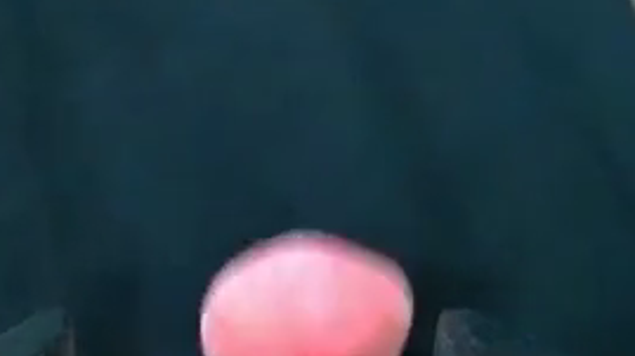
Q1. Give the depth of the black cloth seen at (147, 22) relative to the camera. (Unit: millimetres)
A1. 167 millimetres

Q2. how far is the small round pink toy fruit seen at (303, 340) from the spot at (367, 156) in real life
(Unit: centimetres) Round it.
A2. 5 centimetres

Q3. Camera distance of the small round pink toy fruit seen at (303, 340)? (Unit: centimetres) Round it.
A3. 12 centimetres

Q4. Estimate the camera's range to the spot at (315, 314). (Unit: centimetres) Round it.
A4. 12 centimetres

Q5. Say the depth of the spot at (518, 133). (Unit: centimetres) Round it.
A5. 16 centimetres

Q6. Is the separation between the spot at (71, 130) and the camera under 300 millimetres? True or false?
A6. True

